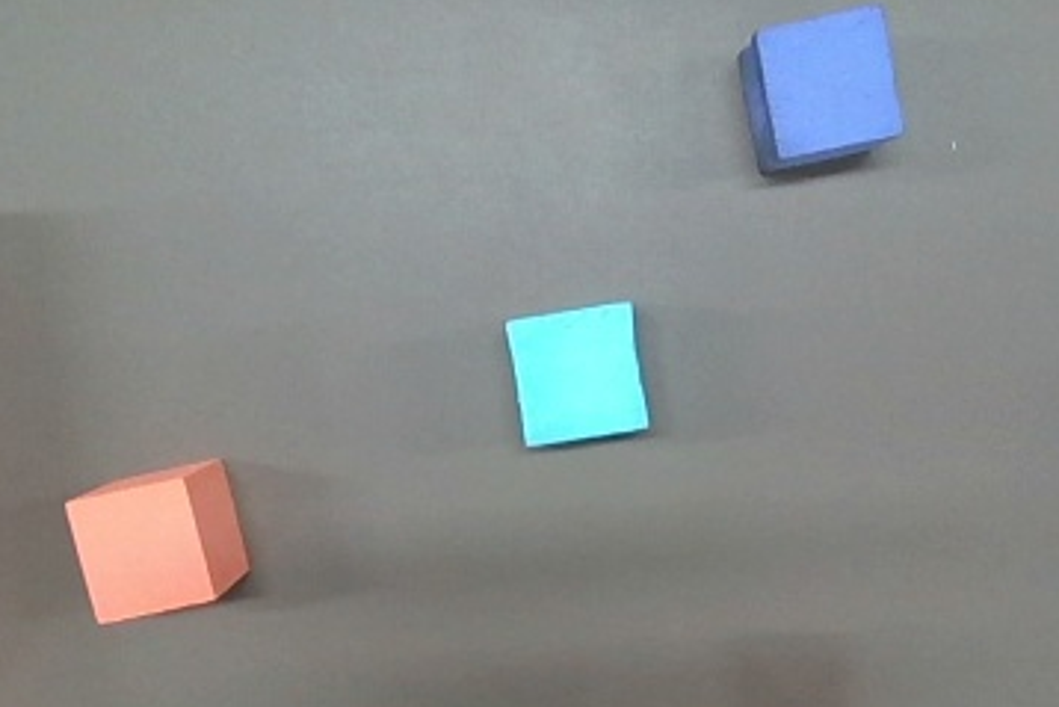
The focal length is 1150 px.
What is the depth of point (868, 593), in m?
0.615
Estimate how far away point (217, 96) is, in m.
0.572
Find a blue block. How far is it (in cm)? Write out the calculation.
Location: (817, 78)
Edge pixels: (745, 105), (893, 74)
Span in pixels = √((893 − 745)² + (105 − 74)²) = 151 px
Real span ≈ 7.0 cm
Depth = focal length × real span / span in pixels = 1150 × 7.0 / 151 = 53.3 cm
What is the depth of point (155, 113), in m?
0.573
